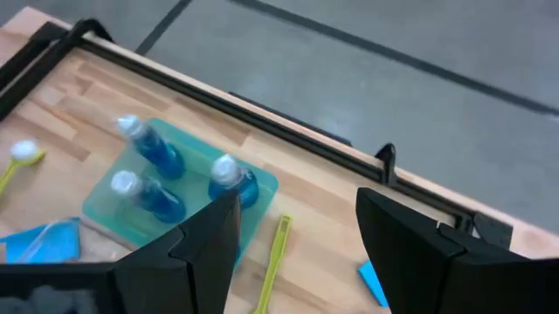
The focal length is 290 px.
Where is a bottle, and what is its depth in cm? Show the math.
Pixel: (155, 149)
Endpoints: (142, 154), (160, 137)
Span in pixels = √((160 − 142)² + (154 − 137)²) = 25 px
Real span ≈ 3.6 cm
Depth = focal length × real span ÷ span in pixels = 290 × 3.6 ÷ 25 = 41.8 cm
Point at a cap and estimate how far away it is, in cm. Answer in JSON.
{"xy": [225, 169], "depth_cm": 34.3}
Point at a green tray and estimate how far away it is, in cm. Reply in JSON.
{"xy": [131, 221], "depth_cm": 48.3}
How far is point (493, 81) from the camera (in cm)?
161.4
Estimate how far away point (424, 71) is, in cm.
164.0
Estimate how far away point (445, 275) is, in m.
0.06
